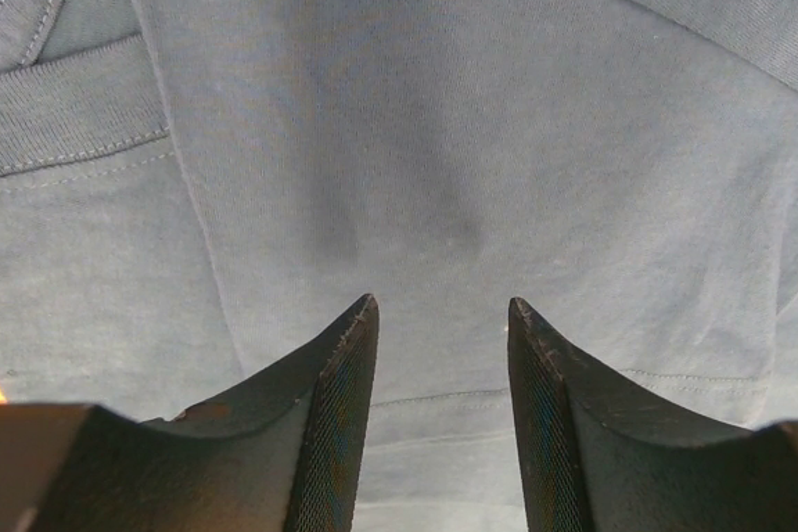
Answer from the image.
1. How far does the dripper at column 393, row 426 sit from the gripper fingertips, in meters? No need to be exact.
Not visible
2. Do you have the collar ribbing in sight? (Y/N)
Y
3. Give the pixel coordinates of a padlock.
Not in this picture
